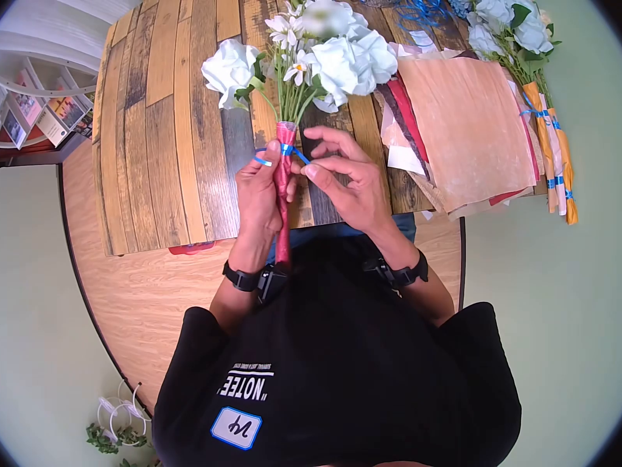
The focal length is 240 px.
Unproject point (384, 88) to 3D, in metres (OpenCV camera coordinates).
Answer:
(0.121, -0.234, 0.326)

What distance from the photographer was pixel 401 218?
0.573 m

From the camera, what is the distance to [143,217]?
1.408ft

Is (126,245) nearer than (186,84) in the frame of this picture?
No

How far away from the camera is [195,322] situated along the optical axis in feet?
0.950

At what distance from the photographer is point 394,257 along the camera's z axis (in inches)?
12.95

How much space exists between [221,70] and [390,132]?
0.265 m

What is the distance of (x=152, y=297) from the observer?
53.57 inches

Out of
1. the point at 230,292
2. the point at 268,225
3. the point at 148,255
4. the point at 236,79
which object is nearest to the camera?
the point at 236,79

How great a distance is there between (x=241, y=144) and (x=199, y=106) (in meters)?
0.130

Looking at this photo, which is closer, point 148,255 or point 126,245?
point 126,245

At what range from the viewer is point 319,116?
0.359m

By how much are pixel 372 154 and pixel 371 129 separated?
42mm

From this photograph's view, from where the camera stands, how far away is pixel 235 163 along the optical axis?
1.273 ft

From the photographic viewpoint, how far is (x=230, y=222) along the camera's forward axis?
0.407m

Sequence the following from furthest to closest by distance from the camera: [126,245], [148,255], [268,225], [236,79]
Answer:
[148,255] → [126,245] → [268,225] → [236,79]

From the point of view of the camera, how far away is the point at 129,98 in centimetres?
38.7

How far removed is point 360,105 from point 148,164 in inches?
17.16

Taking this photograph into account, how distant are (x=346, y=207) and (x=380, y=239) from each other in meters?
0.070

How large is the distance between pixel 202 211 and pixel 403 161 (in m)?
0.359

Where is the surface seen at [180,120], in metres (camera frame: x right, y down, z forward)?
(-0.257, -0.223, 0.386)

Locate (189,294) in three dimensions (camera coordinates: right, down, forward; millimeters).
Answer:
(-738, 373, 1298)

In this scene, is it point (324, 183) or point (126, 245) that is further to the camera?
point (126, 245)
